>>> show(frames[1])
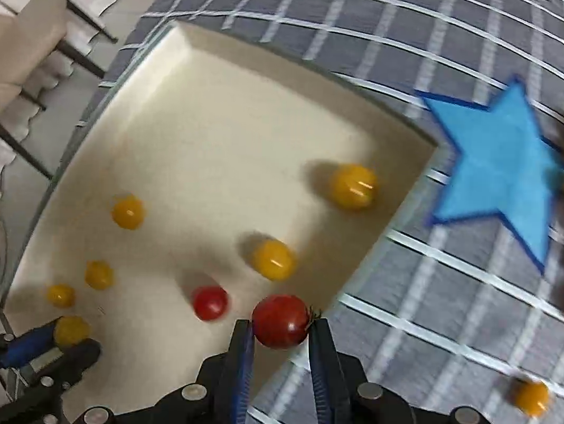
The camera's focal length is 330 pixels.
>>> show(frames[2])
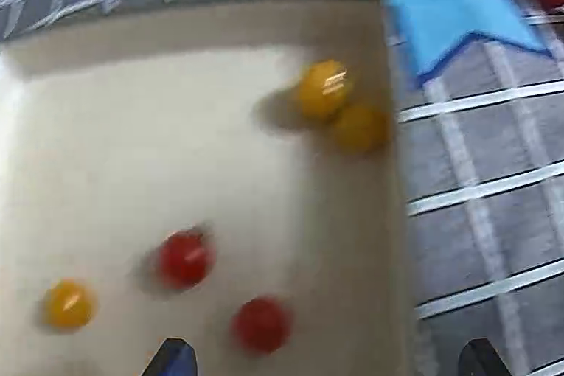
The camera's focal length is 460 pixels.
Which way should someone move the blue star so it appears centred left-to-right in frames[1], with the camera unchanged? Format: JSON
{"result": "left"}
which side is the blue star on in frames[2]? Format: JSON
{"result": "right"}
